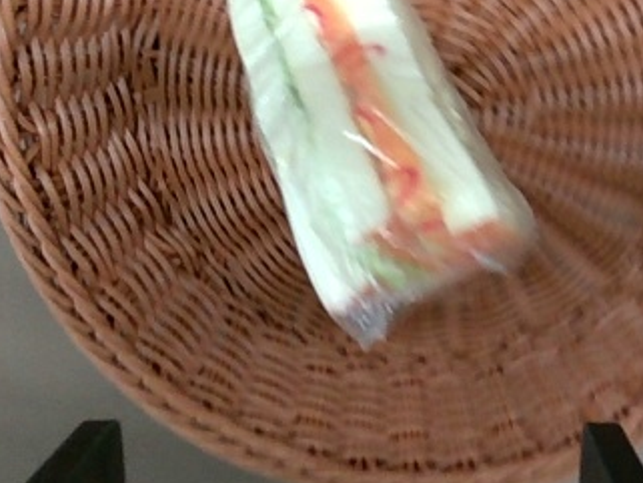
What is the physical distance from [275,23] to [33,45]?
0.286 ft

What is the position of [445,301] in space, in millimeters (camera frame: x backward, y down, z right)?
(-321, 25, 52)

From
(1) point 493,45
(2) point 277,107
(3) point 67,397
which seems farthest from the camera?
(3) point 67,397

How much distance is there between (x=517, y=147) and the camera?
0.290m

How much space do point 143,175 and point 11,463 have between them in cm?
16.9

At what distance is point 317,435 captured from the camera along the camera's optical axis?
12.15 inches

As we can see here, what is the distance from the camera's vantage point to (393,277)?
0.615 ft

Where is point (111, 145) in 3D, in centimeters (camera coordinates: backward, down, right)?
(-30.2, -3.7, -7.8)

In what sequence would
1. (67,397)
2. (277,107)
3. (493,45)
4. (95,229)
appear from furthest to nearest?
(67,397) > (95,229) > (493,45) > (277,107)

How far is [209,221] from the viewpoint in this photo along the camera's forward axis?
31.9 centimetres

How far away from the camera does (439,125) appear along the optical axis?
0.633ft

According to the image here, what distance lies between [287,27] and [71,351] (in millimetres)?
201

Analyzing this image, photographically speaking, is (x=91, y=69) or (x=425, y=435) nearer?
(x=91, y=69)

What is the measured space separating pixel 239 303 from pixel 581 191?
14.6cm

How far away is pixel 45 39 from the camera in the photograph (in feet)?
0.882

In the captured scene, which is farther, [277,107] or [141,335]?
[141,335]

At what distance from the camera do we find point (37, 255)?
287mm

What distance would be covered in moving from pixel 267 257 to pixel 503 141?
0.105 metres

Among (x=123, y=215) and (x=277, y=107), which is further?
(x=123, y=215)

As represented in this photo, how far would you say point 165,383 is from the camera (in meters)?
0.298

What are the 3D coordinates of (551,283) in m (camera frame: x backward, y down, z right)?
(-0.310, 0.017, 0.094)

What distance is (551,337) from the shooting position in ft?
1.027

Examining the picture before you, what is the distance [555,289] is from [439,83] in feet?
0.439
